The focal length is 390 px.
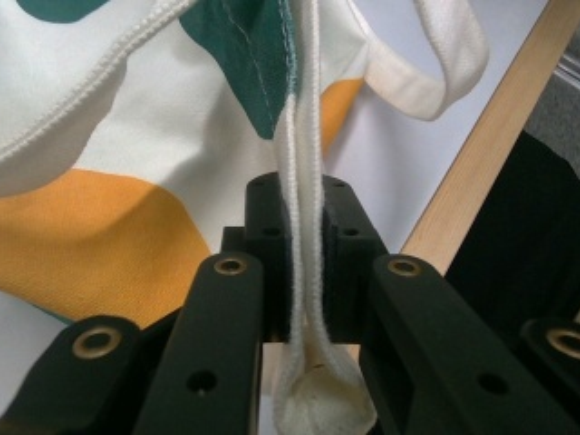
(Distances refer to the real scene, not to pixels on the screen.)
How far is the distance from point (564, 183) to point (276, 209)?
369 millimetres

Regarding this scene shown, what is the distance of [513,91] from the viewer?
0.28 metres

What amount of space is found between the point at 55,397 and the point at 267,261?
0.156 ft

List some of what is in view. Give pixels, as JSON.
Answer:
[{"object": "tote bag", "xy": [20, 182]}]

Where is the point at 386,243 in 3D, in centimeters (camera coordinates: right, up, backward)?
(5.2, -1.4, -21.6)

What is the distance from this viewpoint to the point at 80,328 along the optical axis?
6.1cm

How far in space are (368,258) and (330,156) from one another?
14.9cm

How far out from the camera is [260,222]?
92 mm

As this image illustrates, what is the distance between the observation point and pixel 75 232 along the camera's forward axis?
14.9 centimetres

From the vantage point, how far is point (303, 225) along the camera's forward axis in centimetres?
9.3

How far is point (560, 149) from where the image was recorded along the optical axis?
1.04 meters

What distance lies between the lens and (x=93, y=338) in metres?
0.06

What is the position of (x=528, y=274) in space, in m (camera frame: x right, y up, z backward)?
(0.186, -0.045, -0.318)

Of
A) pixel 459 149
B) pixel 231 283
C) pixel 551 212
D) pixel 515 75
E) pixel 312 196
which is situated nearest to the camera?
pixel 231 283

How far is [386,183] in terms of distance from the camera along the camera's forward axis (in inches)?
9.04

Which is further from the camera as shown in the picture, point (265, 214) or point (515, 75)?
point (515, 75)

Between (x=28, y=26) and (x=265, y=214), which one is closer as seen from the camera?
(x=265, y=214)

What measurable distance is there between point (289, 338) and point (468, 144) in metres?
0.21
